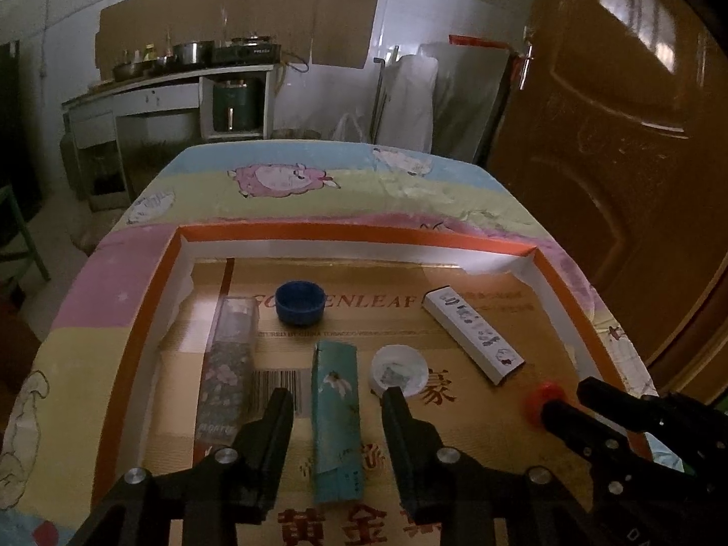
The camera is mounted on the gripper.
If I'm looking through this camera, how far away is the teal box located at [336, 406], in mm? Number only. 139
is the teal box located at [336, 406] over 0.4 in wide Yep.
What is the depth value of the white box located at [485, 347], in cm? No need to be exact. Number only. 17
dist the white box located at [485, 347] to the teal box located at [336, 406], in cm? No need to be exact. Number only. 10
